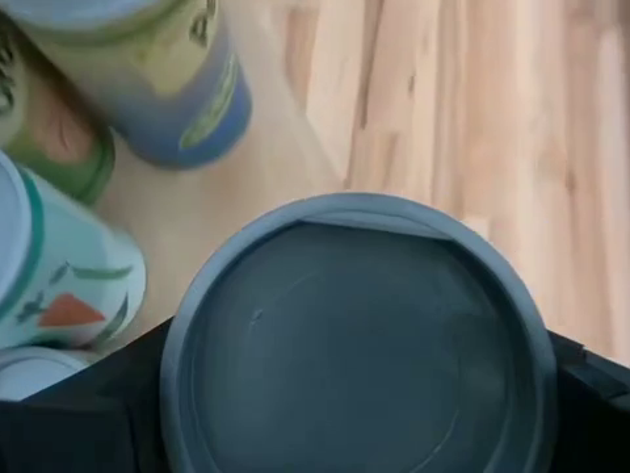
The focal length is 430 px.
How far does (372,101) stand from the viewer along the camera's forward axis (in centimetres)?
39.2

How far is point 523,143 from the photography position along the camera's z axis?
381 mm

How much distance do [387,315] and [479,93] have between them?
0.37 meters

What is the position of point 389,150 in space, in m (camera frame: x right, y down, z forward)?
(0.066, -0.077, 0.380)

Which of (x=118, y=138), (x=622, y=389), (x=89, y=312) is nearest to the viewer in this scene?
(x=622, y=389)

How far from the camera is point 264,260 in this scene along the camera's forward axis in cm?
7.9

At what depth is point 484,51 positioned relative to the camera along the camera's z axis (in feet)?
1.33

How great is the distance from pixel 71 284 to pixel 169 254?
0.07 metres

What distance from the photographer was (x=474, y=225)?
36.1cm

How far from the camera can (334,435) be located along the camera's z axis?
0.08 metres

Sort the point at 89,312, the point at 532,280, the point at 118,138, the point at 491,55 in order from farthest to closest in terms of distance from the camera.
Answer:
1. the point at 491,55
2. the point at 532,280
3. the point at 118,138
4. the point at 89,312

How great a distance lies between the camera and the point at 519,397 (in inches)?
3.08

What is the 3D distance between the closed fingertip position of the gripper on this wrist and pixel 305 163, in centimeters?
11.0

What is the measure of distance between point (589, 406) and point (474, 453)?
0.081 ft

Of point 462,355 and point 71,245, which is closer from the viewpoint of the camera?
point 462,355

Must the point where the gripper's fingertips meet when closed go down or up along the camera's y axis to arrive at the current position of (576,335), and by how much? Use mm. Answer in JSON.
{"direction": "down", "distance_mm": 59}

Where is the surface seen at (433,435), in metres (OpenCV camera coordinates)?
(0.022, 0.038, 0.080)

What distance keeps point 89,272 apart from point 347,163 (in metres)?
0.27

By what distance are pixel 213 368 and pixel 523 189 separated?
1.176 ft

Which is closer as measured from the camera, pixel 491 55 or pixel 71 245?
pixel 71 245

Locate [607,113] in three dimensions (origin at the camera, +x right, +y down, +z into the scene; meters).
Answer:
(0.264, -0.111, 0.389)

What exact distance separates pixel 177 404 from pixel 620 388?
6.8 centimetres

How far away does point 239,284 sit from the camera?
79mm

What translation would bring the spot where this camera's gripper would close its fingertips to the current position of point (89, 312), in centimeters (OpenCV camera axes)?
(-8.6, 0.7, 3.6)

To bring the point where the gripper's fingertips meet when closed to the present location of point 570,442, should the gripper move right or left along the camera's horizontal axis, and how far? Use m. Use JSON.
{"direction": "right", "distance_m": 0.033}

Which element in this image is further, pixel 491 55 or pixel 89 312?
pixel 491 55

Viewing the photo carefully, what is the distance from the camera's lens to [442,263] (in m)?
0.08
